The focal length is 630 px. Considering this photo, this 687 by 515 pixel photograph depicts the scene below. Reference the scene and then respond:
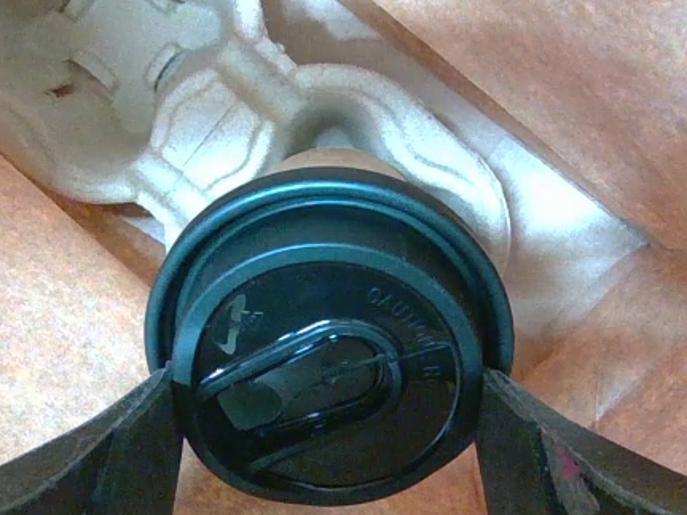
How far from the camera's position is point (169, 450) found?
128 mm

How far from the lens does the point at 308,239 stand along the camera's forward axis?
0.12 meters

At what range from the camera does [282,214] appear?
5.19 inches

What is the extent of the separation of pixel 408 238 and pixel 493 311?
1.16 inches

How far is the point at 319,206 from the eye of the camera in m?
0.13

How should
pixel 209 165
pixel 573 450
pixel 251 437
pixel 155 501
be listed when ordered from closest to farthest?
1. pixel 573 450
2. pixel 155 501
3. pixel 251 437
4. pixel 209 165

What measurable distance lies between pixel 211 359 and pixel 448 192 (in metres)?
0.11

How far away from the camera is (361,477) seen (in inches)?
5.76

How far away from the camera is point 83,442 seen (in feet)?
0.32

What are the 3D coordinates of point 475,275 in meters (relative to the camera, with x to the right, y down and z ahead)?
(0.030, 0.004, 0.140)

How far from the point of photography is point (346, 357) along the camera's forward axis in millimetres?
133

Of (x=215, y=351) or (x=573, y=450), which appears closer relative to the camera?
(x=573, y=450)

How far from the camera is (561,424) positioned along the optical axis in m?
0.11

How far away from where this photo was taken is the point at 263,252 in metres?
0.12

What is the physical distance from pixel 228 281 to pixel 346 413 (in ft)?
0.13

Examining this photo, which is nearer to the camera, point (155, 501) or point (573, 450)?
point (573, 450)

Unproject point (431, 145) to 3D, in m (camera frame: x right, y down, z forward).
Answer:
(0.029, -0.036, 0.207)

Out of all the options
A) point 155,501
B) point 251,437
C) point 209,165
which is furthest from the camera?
point 209,165

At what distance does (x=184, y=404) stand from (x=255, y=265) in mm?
36

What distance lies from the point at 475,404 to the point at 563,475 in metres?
0.05

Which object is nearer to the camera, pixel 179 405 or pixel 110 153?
pixel 179 405

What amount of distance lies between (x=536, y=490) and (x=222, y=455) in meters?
0.07

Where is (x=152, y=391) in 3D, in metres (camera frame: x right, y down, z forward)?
(-0.039, 0.028, 0.126)
